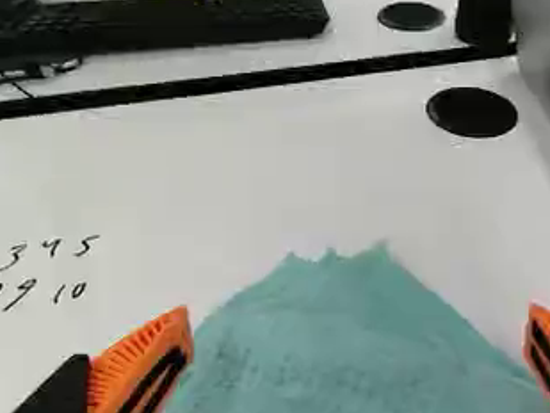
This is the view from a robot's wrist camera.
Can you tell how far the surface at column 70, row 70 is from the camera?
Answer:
Roughly 20.5 in from the viewpoint.
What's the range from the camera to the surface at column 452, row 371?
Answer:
I'd estimate 7.1 in.
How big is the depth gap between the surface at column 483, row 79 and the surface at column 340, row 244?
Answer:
Just about 5.1 in.
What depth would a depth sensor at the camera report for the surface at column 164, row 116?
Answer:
17.6 in.
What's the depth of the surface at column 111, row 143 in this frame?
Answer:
About 16.7 in from the camera.
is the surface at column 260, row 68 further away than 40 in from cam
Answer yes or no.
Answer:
No
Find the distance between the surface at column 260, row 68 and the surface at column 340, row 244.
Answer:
My estimate is 10.5 in.
